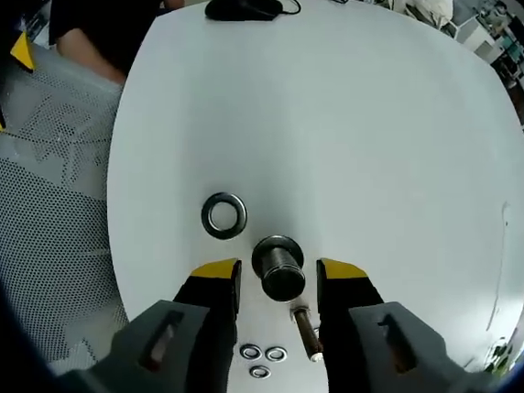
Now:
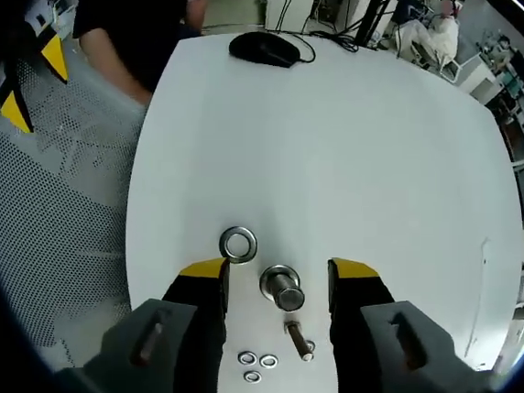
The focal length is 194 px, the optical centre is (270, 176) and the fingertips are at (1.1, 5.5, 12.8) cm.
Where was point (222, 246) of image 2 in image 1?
[205, 217]
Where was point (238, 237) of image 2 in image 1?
[224, 206]
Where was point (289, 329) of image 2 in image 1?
[297, 316]
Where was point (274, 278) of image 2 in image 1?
[269, 254]
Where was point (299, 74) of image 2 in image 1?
[283, 27]
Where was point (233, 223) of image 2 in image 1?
[218, 189]
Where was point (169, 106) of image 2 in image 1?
[145, 78]
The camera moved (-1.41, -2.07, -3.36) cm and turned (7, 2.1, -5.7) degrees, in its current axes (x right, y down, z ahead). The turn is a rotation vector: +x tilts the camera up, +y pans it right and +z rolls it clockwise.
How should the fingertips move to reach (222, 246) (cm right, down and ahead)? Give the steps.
In image 1: (205, 217)
Lens distortion: small
Without the rotation = (205, 217) rotated by (-7, -2.1, 5.7) degrees = (190, 236)
Shift in x = 190 - 222 = -32 px
Pixels from centre = 190 - 270 = -80 px
Depth = (focal length × move right - pixels from centre × move ahead) / shift = (194 × (-1.41) - (-80) × (-3.36)) / (-32) = (-273.54 - 268.8) / (-32) = -542.34 / (-32) = 16.9 cm
Right of the camera ≈ -4.5 cm
Down from the camera ≈ 6.6 cm
From the fingertips = (right, down, depth) - fingertips = (-4.5, 6.6, 16.9) - (1.1, 5.5, 12.8) = (-5.6, 1.1, 4.1) cm
Between the fingers? no
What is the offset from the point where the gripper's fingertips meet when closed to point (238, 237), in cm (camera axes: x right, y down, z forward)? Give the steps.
In image 1: (224, 206)
Lens distortion: small
Without the rotation = (224, 206) rotated by (-7, -2.1, 5.7) degrees = (211, 226)
Shift in x = 211 - 238 = -27 px
Pixels from centre = 211 - 270 = -59 px
Depth = (focal length × move right - pixels from centre × move ahead) / shift = (194 × (-1.41) - (-59) × (-3.36)) / (-27) = (-273.54 - 198.24) / (-27) = -471.78 / (-27) = 17.5 cm
Right of the camera ≈ -3.0 cm
Down from the camera ≈ 5.8 cm
From the fingertips = (right, down, depth) - fingertips = (-3.0, 5.8, 17.5) - (1.1, 5.5, 12.8) = (-4.1, 0.3, 4.7) cm
Between the fingers? no
